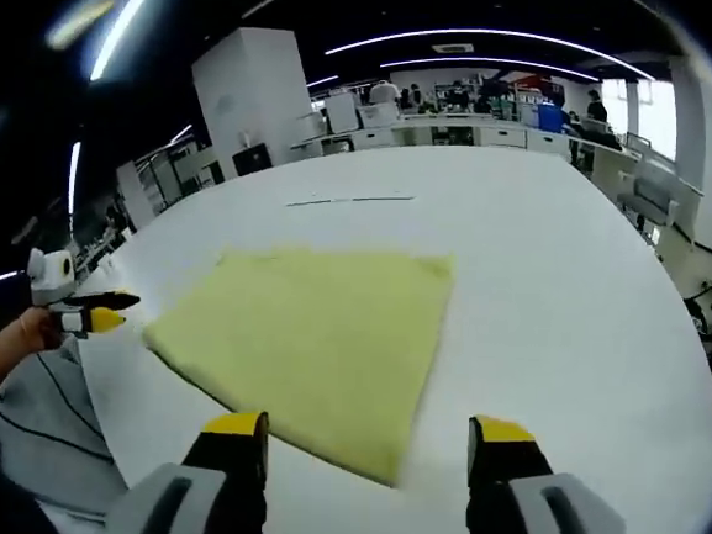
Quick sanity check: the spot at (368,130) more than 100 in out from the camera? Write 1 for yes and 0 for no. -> 0
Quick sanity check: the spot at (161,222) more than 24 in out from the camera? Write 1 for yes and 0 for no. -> 1
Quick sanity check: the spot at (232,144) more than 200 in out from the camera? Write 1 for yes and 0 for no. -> 0
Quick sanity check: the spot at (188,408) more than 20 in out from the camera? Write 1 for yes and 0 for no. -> 0
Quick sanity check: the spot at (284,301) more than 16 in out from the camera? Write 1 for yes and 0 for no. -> 0
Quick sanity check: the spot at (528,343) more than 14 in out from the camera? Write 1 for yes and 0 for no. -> 0
